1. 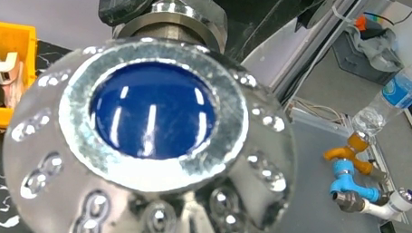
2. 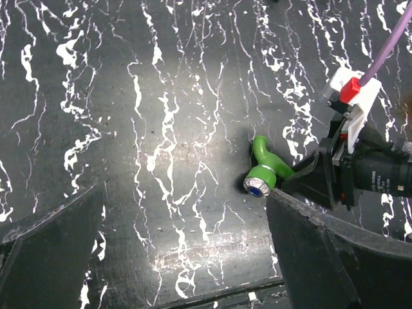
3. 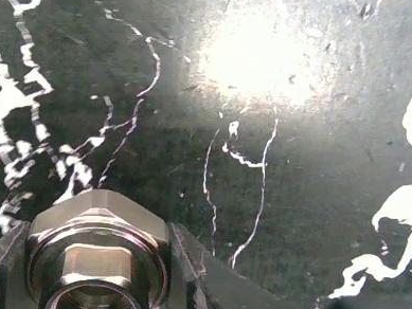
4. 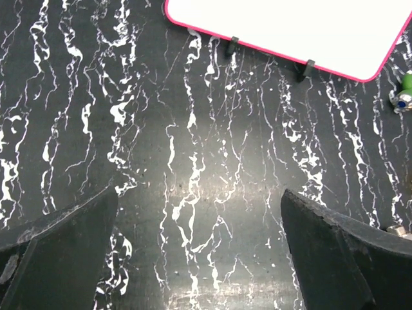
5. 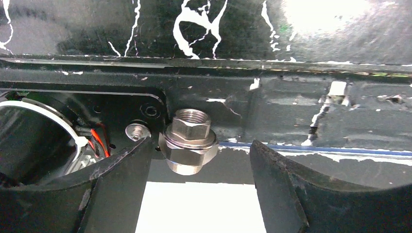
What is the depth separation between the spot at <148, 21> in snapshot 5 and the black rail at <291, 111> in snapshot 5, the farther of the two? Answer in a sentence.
How much farther the black rail at <291, 111> in snapshot 5 is than the spot at <148, 21> in snapshot 5 from the camera: 0.04 m.

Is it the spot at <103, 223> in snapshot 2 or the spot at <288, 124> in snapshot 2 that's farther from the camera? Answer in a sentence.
When the spot at <103, 223> in snapshot 2 and the spot at <288, 124> in snapshot 2 are compared by camera distance, the farther is the spot at <288, 124> in snapshot 2.

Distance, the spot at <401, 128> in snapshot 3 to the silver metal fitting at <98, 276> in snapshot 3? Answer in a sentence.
As the crow flies, the spot at <401, 128> in snapshot 3 to the silver metal fitting at <98, 276> in snapshot 3 is 0.11 m.

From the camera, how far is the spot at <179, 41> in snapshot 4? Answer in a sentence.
The camera is separated from the spot at <179, 41> in snapshot 4 by 0.53 m.

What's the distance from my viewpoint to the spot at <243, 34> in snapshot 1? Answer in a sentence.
The spot at <243, 34> in snapshot 1 is at a depth of 0.16 m.

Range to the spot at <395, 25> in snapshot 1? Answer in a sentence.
In camera coordinates, the spot at <395, 25> in snapshot 1 has a depth of 3.29 m.

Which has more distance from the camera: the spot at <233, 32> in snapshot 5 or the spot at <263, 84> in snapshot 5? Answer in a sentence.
Given the spot at <263, 84> in snapshot 5 and the spot at <233, 32> in snapshot 5, the farther one from the lens is the spot at <263, 84> in snapshot 5.

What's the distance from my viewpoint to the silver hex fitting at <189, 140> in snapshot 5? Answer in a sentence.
From where the picture was taken, the silver hex fitting at <189, 140> in snapshot 5 is about 0.14 m away.

